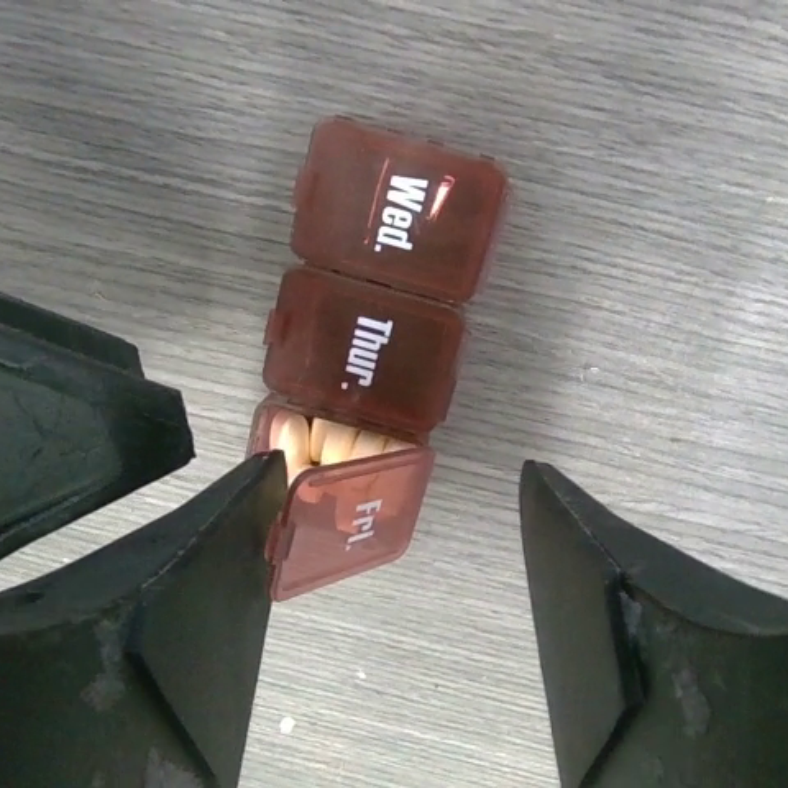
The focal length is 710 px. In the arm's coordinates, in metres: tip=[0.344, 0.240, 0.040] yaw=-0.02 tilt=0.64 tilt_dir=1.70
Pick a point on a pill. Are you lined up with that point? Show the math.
Pill: pixel (342, 434)
Going straight down, the gripper lands at: (396, 476)
Offset right in the picture ≈ -0.011 m
Offset up in the picture ≈ 0.010 m
Picture right, in the arm's axes = (cos(yaw), sin(yaw)) = (cos(-0.02), sin(-0.02)) = (1.000, -0.020)
Picture up, in the arm's axes = (-sin(yaw), cos(yaw)) = (0.020, 1.000)
Move = offset right × picture right + offset up × picture up = -0.011 × (1.000, -0.020) + 0.010 × (0.020, 1.000) = (-0.011, 0.010) m
Goal = tip + move = (0.344, 0.240) + (-0.011, 0.010) = (0.333, 0.250) m
Length of the move = √((-0.011)² + 0.010²) = 0.015 m
Lined up (within 0.02 m)? 0.015 < 0.02, so yes
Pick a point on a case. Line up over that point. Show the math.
Case: pixel (365, 320)
Going straight down, the gripper lands at: (396, 476)
Offset right in the picture ≈ -0.007 m
Offset up in the picture ≈ 0.033 m
Picture right, in the arm's axes = (cos(yaw), sin(yaw)) = (cos(-0.02), sin(-0.02)) = (1.000, -0.020)
Picture up, in the arm's axes = (-sin(yaw), cos(yaw)) = (0.020, 1.000)
Move = offset right × picture right + offset up × picture up = -0.007 × (1.000, -0.020) + 0.033 × (0.020, 1.000) = (-0.006, 0.033) m
Goal = tip + move = (0.344, 0.240) + (-0.006, 0.033) = (0.338, 0.273) m
Length of the move = √((-0.006)² + 0.033²) = 0.034 m
Already lined up (within 0.02 m)? 0.034 ≥ 0.02, so no
